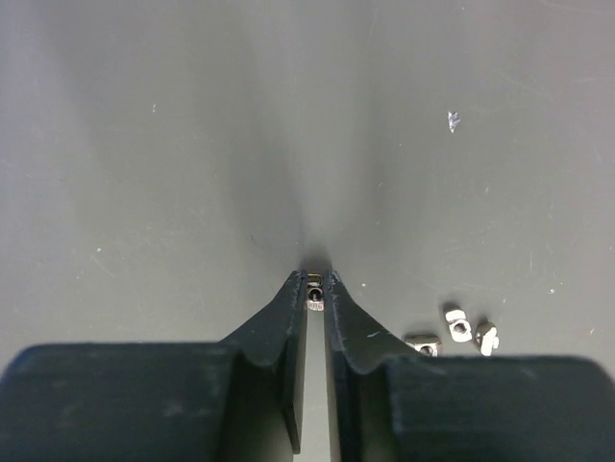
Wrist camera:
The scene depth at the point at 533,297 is 0.151 metres.
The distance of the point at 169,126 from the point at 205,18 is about 0.038 metres.
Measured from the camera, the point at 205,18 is 0.125 metres away.
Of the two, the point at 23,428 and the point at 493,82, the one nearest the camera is the point at 23,428.
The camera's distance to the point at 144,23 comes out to 0.126 metres.
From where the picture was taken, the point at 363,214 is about 0.143 metres away.
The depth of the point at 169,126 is 0.135 metres.
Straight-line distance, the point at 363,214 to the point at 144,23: 0.101 metres.
